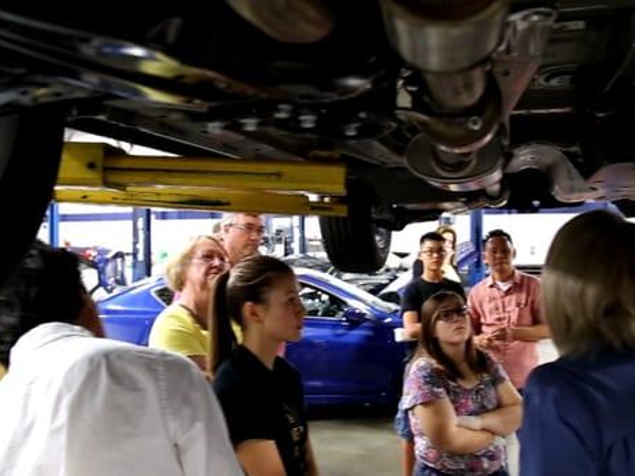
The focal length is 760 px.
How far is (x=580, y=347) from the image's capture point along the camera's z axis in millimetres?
1213

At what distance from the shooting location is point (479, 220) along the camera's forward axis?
9287mm

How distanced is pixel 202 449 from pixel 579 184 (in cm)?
133

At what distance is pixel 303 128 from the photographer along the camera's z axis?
1.10m

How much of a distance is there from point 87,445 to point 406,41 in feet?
2.62

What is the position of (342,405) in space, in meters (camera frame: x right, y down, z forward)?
(0.17, 1.17, 5.35)

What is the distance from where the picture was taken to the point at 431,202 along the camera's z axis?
2631mm

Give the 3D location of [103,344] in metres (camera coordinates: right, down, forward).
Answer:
(-0.34, 0.17, 1.24)

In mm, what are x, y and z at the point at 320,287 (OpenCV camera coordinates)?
(20, 340, 5265)

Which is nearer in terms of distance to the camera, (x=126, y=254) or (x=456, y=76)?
(x=456, y=76)

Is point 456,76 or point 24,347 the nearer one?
point 456,76

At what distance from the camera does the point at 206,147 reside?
5.74 feet

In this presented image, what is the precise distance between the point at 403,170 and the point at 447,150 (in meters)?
1.07

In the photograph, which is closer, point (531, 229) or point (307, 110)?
point (307, 110)

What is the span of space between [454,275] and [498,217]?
630cm

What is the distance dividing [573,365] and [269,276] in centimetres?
81

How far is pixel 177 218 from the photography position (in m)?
13.3

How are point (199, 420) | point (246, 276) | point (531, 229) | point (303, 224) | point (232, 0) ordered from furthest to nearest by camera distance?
1. point (303, 224)
2. point (531, 229)
3. point (246, 276)
4. point (199, 420)
5. point (232, 0)

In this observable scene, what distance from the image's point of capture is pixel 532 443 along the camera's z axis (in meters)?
1.19

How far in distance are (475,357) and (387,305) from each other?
289 centimetres

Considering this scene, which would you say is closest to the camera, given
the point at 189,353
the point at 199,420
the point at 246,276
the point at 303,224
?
the point at 199,420

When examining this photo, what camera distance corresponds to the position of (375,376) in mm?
5028

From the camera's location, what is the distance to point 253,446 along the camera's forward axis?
5.14 feet
